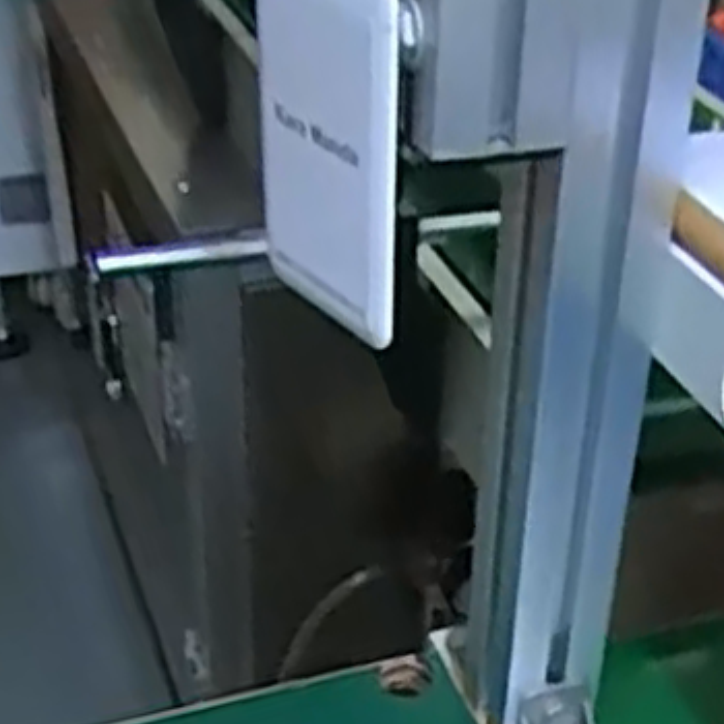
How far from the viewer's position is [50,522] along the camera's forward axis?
1.925 m

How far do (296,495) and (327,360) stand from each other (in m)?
0.185

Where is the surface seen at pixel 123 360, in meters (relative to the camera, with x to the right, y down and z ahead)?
(-0.224, 0.002, 1.325)

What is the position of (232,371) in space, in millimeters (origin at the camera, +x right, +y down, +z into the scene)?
(-102, 9, 1106)

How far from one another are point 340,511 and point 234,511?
0.135m

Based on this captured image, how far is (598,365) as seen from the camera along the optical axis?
452 mm

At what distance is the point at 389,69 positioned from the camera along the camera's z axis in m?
0.384

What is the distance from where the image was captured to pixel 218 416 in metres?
1.154

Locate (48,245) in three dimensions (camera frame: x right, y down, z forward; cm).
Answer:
(-41.4, -15.0, 190.3)

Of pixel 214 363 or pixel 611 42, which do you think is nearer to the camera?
pixel 611 42

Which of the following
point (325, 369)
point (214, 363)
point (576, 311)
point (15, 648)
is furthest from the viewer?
point (15, 648)

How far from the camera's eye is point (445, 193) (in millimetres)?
659

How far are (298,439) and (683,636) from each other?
19.05 inches

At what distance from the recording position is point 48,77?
144.8 centimetres

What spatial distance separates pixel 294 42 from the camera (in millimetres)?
403

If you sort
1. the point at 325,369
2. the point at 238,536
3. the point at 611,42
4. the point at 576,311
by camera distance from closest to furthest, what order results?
the point at 611,42 → the point at 576,311 → the point at 325,369 → the point at 238,536

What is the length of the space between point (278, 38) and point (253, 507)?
812mm

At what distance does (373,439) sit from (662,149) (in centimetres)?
67.0

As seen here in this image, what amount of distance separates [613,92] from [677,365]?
9.7 cm

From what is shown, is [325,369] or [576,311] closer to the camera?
[576,311]

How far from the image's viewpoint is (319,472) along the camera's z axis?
1.117 metres

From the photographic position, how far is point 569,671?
1.653ft
